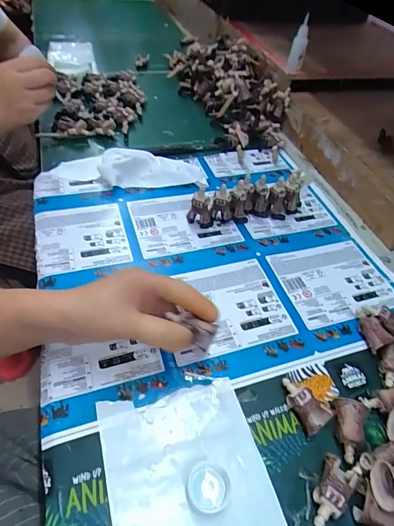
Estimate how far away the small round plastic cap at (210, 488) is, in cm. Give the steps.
Opposite edges: (206, 461), (206, 514)
True span ≈ 4.0 cm
Span in pixels = 514 − 461 = 53 px
Focal length ≈ 340 px
Distance from the camera = focal length × true span ÷ span in pixels = 340 × 4.0 ÷ 53 = 25.7 cm
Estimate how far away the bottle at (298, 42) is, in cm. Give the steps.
Opposite edges: (308, 12), (291, 73)
True span ≈ 11.2 cm
Span in pixels = √((308 − 291)² + (73 − 12)²) = 63 px
Distance from the camera = focal length × true span ÷ span in pixels = 340 × 11.2 ÷ 63 = 60.4 cm
